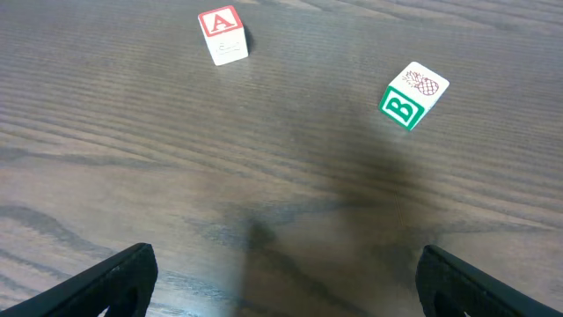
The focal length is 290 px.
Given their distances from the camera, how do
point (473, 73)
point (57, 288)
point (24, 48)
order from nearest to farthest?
point (57, 288), point (473, 73), point (24, 48)

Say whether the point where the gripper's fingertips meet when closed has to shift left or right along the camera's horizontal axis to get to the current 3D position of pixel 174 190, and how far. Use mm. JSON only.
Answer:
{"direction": "left", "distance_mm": 75}

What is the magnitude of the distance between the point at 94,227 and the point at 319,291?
5.97 inches

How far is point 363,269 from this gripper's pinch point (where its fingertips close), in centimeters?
9.7

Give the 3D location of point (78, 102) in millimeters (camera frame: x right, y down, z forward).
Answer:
(-169, -46, 233)

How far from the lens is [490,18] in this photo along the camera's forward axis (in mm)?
262

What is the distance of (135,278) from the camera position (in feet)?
0.279

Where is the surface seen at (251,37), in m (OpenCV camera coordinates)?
(-0.030, -0.111, 0.260)

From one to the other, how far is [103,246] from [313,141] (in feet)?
0.516

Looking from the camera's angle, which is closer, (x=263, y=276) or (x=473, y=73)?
(x=263, y=276)

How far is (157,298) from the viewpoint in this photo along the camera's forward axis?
0.168 metres

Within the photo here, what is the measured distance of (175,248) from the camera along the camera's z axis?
0.593ft

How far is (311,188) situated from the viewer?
0.195 m

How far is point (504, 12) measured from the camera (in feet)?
0.868

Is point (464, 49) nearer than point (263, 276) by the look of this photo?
No

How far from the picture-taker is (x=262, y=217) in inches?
7.40

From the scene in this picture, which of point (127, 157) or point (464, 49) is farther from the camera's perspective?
point (464, 49)

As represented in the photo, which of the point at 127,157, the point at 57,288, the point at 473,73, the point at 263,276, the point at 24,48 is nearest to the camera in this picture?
the point at 57,288

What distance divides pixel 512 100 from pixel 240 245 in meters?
0.234

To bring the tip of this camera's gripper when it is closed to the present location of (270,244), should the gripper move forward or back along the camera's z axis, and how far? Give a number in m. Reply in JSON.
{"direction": "forward", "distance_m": 0.085}

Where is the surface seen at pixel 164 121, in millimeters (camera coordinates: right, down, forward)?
(-94, -30, 223)

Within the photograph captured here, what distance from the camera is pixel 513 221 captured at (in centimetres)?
18.2

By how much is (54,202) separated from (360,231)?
0.209m

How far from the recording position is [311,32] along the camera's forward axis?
0.855 ft

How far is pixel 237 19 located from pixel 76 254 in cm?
20.2

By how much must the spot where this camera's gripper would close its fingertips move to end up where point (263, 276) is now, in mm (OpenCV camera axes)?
(-11, 37, 77)

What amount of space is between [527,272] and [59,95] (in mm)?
361
